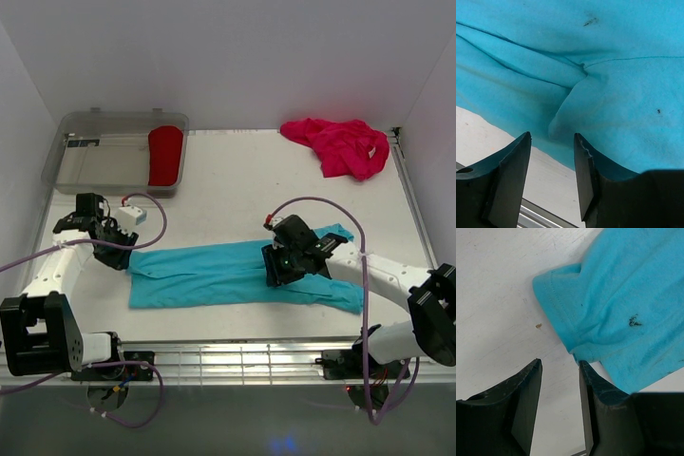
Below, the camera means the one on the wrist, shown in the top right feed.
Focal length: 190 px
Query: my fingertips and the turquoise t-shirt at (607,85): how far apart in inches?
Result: 2.3
